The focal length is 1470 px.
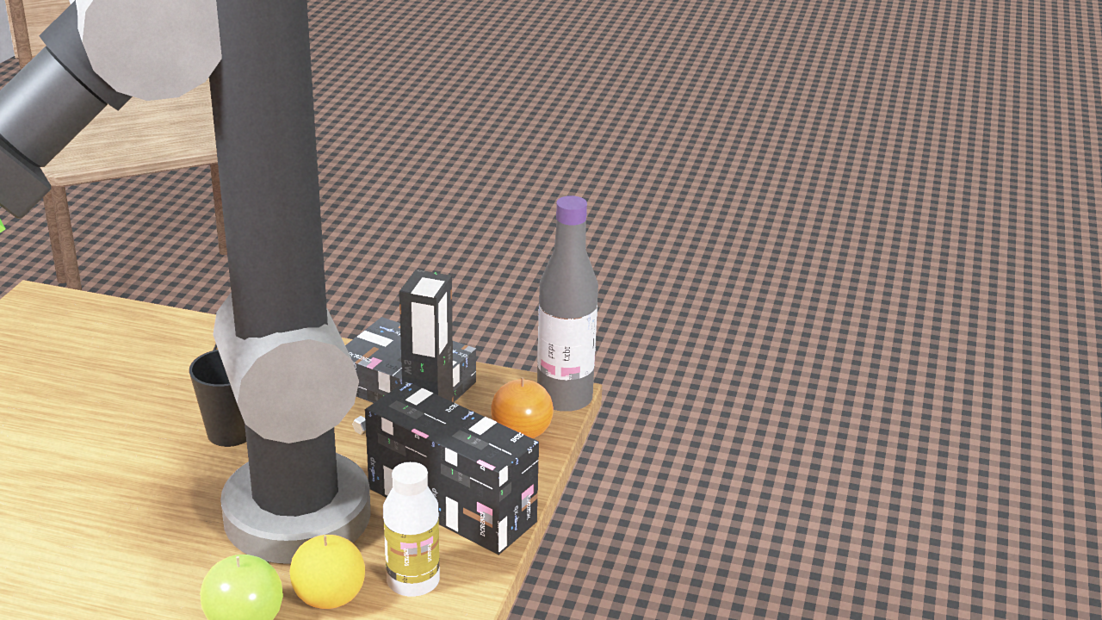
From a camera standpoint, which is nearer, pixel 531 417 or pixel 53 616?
pixel 53 616

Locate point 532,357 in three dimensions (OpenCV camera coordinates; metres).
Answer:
(-0.040, 0.104, 3.219)

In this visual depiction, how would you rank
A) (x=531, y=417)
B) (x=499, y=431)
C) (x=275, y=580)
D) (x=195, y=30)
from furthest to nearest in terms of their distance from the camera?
(x=531, y=417)
(x=499, y=431)
(x=275, y=580)
(x=195, y=30)

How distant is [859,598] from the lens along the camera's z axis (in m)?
2.594

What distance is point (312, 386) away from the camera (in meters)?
1.252

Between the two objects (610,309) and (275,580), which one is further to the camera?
(610,309)

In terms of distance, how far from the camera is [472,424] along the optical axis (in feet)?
4.466

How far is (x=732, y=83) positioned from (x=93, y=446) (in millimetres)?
3345

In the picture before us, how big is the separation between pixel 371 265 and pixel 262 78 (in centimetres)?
243.8

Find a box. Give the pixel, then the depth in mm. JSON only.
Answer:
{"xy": [427, 332], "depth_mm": 1403}

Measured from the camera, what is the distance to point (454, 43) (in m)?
4.779

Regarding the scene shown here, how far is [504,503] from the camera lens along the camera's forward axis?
4.354 feet

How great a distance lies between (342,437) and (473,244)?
2.163 m

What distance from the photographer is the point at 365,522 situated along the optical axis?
1.371m

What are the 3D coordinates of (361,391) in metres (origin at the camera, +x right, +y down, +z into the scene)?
(-0.200, 0.086, 1.553)

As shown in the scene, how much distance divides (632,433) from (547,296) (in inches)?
60.55

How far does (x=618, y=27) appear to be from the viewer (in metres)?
4.935

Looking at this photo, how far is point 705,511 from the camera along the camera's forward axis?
278.8 centimetres
